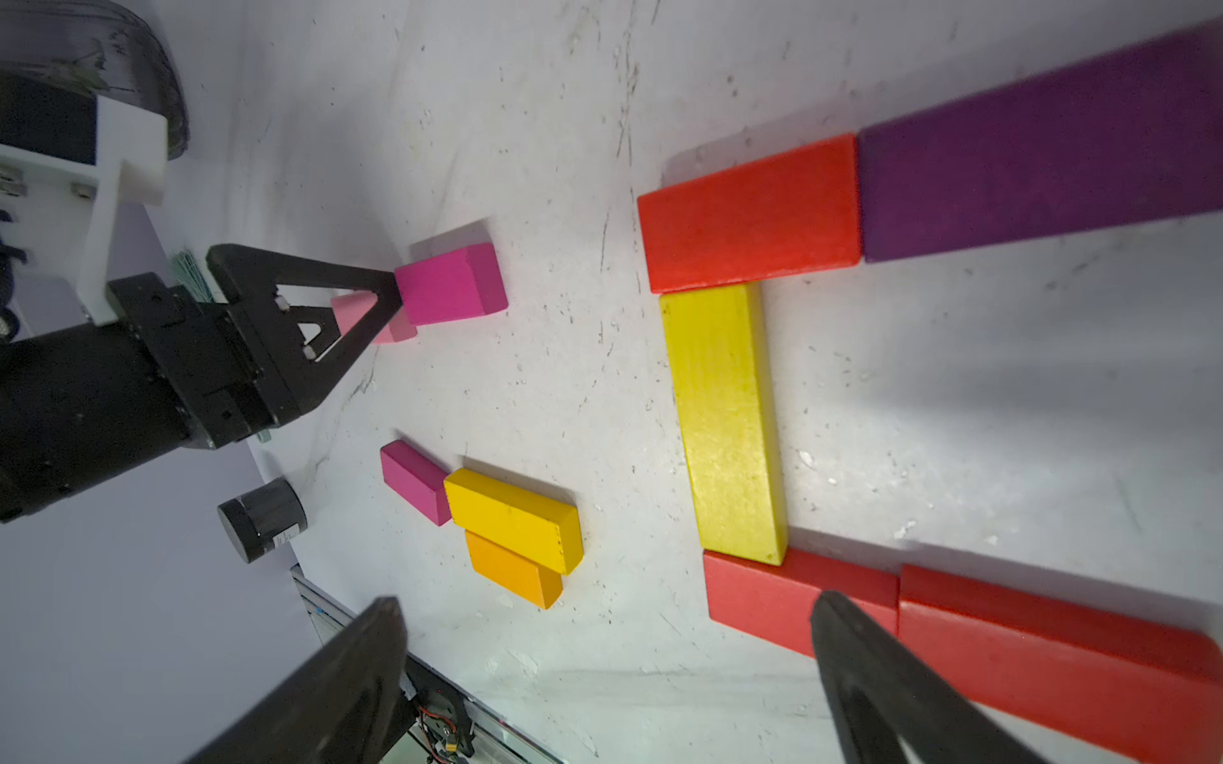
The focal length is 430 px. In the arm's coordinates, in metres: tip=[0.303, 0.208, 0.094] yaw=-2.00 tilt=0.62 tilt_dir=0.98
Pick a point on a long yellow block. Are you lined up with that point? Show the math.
Long yellow block: at (725, 423)
Going straight down, the gripper lands at: (719, 472)
Gap right in the picture: about 0.001 m
Gap up in the picture: about 0.018 m
Picture right, in the arm's axes = (cos(yaw), sin(yaw)) = (cos(-2.00), sin(-2.00)) = (-0.416, -0.909)
Picture up, in the arm's axes = (-sin(yaw), cos(yaw)) = (0.909, -0.416)
Move = gap right * picture right + gap up * picture up = 0.001 * (-0.416, -0.909) + 0.018 * (0.909, -0.416) = (0.016, -0.008) m
Goal = tip + move = (0.303, 0.208) + (0.016, -0.008) = (0.319, 0.200) m
Distance to move = sqrt(0.016^2 + (-0.008)^2) = 0.018 m
Lined up (within 0.02 m)? 0.018 < 0.02, so yes
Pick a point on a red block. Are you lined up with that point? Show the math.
Red block: at (752, 212)
Going straight down, the gripper lands at: (719, 472)
Gap right in the picture: about 0.002 m
Gap up in the picture: about 0.078 m
Picture right, in the arm's axes = (cos(yaw), sin(yaw)) = (cos(-2.00), sin(-2.00)) = (-0.416, -0.909)
Picture up, in the arm's axes = (-sin(yaw), cos(yaw)) = (0.909, -0.416)
Move = gap right * picture right + gap up * picture up = 0.002 * (-0.416, -0.909) + 0.078 * (0.909, -0.416) = (0.070, -0.034) m
Goal = tip + move = (0.303, 0.208) + (0.070, -0.034) = (0.373, 0.174) m
Distance to move = sqrt(0.070^2 + (-0.034)^2) = 0.078 m
Lined up (within 0.02 m)? 0.078 >= 0.02, so no
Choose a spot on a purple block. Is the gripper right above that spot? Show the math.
Purple block: at (1037, 144)
Going straight down, the gripper lands at: (719, 472)
Gap right in the picture: about 0.055 m
Gap up in the picture: about 0.090 m
Picture right, in the arm's axes = (cos(yaw), sin(yaw)) = (cos(-2.00), sin(-2.00)) = (-0.416, -0.909)
Picture up, in the arm's axes = (-sin(yaw), cos(yaw)) = (0.909, -0.416)
Move = gap right * picture right + gap up * picture up = 0.055 * (-0.416, -0.909) + 0.090 * (0.909, -0.416) = (0.059, -0.087) m
Goal = tip + move = (0.303, 0.208) + (0.059, -0.087) = (0.362, 0.121) m
Distance to move = sqrt(0.059^2 + (-0.087)^2) = 0.105 m
Lined up (within 0.02 m)? 0.105 >= 0.02, so no
